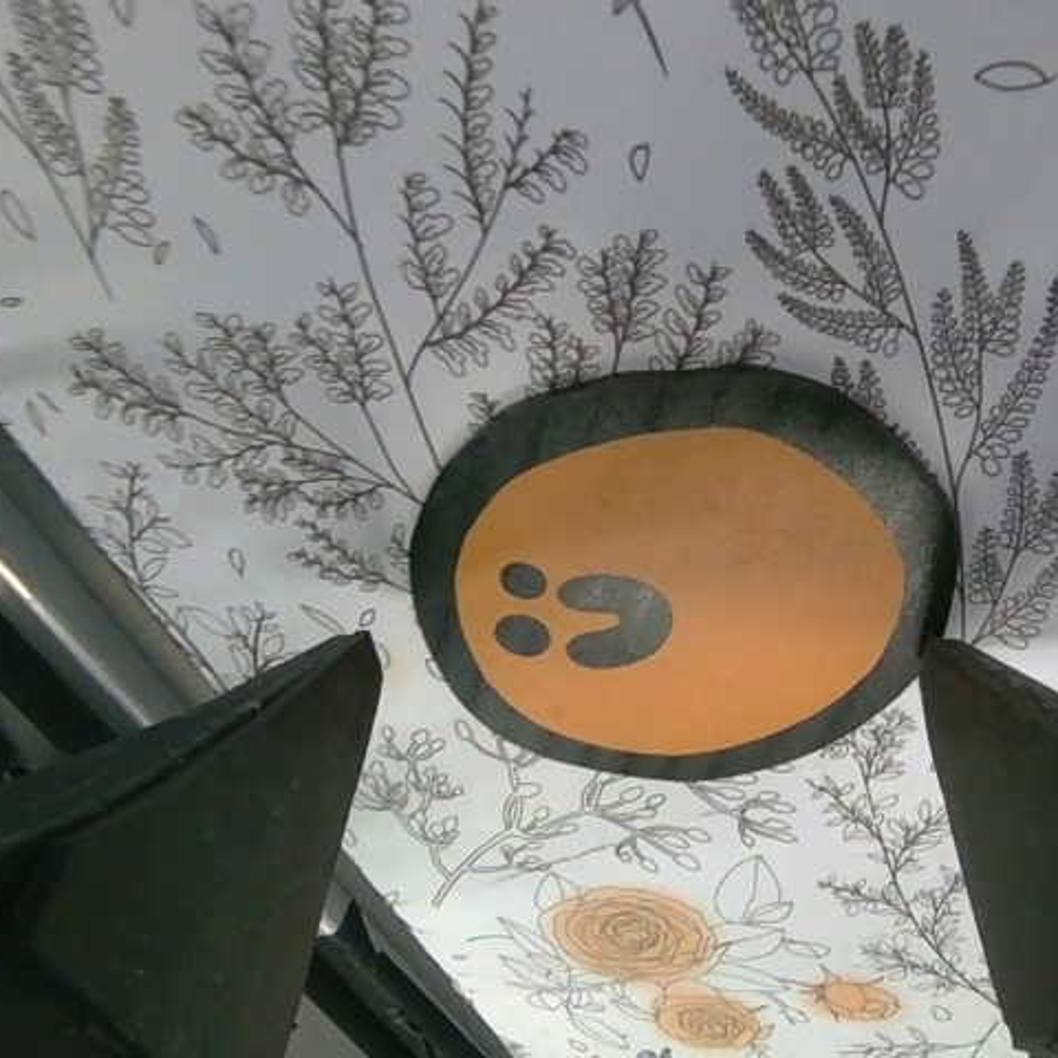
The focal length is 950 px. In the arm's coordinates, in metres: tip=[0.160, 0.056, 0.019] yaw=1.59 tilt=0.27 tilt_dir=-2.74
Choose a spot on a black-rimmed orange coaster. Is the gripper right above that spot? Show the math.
Black-rimmed orange coaster: at (684, 556)
Spot straight below the gripper: (651, 621)
Gap right in the picture ≈ 0.005 m
Gap up in the picture ≈ 0.013 m
Picture right, in the arm's axes = (cos(yaw), sin(yaw)) = (cos(1.59), sin(1.59)) = (-0.019, 1.000)
Picture up, in the arm's axes = (-sin(yaw), cos(yaw)) = (-1.000, -0.019)
Move = gap right × picture right + gap up × picture up = 0.005 × (-0.019, 1.000) + 0.013 × (-1.000, -0.019) = (-0.013, 0.005) m
New position = tip + move = (0.160, 0.056) + (-0.013, 0.005) = (0.147, 0.061) m
Length of the move = √((-0.013)² + 0.005²) = 0.014 m
Lined up (within 0.02 m)? 0.014 < 0.02, so yes
